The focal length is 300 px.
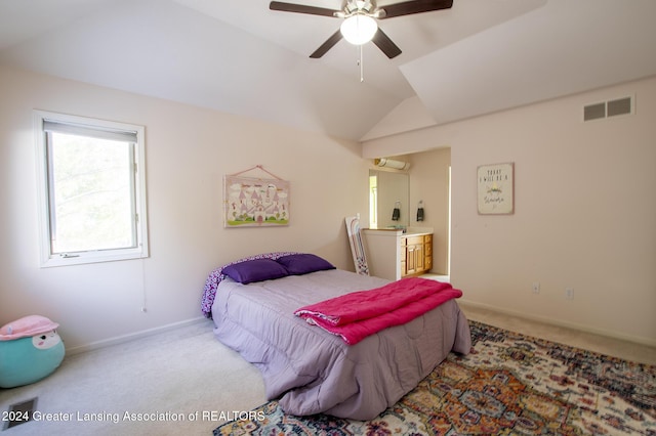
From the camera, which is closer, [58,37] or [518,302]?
[58,37]

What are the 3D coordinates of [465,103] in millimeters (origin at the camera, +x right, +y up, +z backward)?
(1675, 1388, -3602)

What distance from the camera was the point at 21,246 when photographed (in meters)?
2.45

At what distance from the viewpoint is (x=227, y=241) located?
11.9 feet

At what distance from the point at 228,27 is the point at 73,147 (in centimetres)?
182

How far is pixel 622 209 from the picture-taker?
9.42 ft

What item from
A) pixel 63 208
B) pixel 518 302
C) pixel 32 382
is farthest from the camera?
pixel 518 302

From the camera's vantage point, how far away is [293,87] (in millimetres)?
3580

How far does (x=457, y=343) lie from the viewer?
2.56m

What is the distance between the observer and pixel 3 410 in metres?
1.90

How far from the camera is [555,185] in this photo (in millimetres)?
3238

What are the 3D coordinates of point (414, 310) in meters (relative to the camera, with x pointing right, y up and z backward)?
(0.64, -0.69, -2.20)

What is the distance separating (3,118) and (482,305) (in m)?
5.17

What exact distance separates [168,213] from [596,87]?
454 centimetres

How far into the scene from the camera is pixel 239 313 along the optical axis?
269 centimetres

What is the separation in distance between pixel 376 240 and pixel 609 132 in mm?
3130

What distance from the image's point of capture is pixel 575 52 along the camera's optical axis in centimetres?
269

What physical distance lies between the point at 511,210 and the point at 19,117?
16.1ft

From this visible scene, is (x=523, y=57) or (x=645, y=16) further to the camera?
(x=523, y=57)

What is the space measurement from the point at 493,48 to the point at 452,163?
1.48 meters

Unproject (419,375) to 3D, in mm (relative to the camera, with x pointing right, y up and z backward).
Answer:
(662, -1135, -2139)

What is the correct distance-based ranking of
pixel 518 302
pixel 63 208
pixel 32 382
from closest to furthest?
1. pixel 32 382
2. pixel 63 208
3. pixel 518 302

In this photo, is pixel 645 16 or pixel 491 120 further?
pixel 491 120
